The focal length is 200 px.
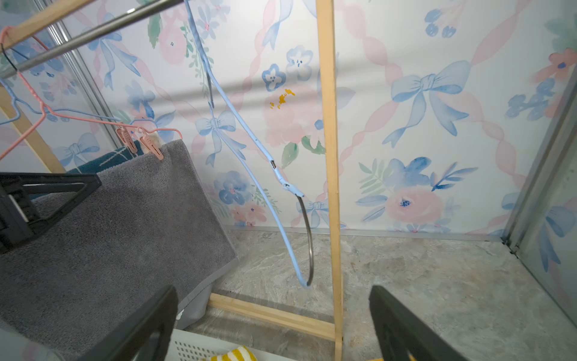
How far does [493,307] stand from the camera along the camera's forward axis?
1.397ft

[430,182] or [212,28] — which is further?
[430,182]

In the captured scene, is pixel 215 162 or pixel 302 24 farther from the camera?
pixel 215 162

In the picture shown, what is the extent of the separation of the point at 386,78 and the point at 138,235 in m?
0.645

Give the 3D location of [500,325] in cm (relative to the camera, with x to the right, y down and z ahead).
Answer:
(44.6, 26.6, 40.1)

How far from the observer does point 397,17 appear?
416mm

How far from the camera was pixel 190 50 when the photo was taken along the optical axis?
550 mm

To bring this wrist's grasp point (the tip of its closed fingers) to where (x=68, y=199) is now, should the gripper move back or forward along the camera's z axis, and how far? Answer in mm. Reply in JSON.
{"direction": "forward", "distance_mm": 165}

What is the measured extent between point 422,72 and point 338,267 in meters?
0.442

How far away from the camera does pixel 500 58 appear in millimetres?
406

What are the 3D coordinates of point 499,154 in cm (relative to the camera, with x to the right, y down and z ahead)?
(53.5, -5.9, 48.3)

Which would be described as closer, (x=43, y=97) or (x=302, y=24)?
(x=302, y=24)

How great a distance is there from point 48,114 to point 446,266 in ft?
3.773

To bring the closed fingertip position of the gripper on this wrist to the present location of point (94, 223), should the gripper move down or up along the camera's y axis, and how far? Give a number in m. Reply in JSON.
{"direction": "down", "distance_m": 0.025}

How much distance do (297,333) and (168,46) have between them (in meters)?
0.756

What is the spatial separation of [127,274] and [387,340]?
0.512 meters

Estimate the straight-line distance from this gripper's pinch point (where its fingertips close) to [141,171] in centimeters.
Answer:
44.3

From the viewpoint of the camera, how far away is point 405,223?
0.632 meters

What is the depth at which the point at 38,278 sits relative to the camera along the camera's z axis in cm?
34.0

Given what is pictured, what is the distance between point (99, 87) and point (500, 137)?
114.2 centimetres

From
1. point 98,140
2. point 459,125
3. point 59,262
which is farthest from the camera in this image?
point 98,140

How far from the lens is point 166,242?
0.471m

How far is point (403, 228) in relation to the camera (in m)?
0.640

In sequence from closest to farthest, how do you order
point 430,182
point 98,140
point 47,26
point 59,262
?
point 47,26, point 59,262, point 430,182, point 98,140

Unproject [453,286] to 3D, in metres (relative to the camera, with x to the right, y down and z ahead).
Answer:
(0.415, 0.231, 0.471)

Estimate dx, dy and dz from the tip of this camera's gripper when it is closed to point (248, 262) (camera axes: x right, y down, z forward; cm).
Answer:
(-8.8, 19.1, 54.2)

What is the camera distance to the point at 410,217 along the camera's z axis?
24.36 inches
